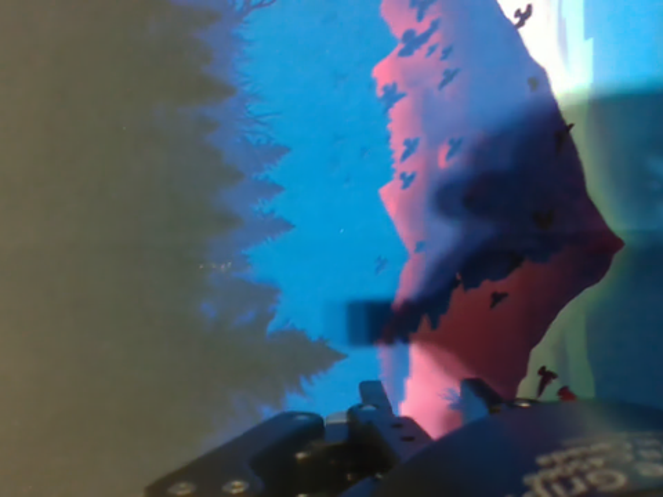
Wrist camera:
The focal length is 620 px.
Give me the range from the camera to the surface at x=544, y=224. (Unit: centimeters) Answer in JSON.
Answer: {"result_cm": 39.7}
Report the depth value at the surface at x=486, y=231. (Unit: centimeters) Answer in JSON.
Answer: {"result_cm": 39.6}
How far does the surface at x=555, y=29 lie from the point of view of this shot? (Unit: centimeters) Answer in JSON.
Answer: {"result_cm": 39.6}
